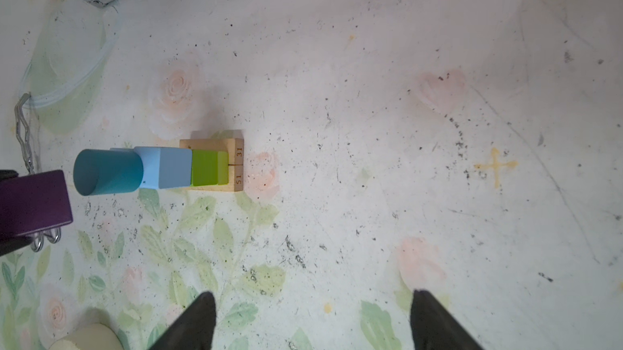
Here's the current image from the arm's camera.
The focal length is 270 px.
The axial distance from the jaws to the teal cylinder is 9.9 cm.
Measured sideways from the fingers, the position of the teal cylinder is 13.8 cm left.
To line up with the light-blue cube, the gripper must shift left.
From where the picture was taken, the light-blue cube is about 20.5 cm away.
